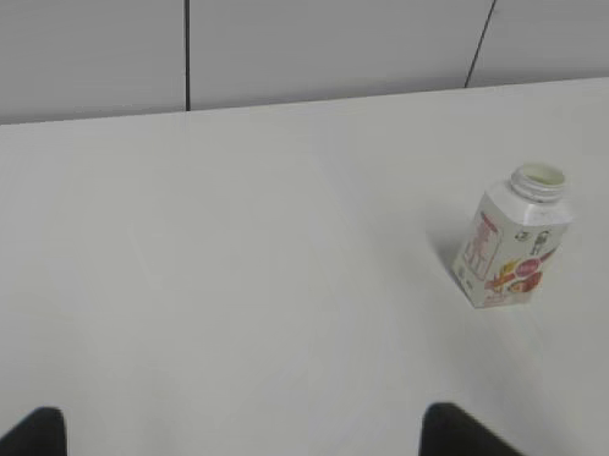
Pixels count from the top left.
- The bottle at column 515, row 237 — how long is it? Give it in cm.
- 12.4 centimeters.
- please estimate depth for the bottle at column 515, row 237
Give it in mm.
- 457 millimeters.
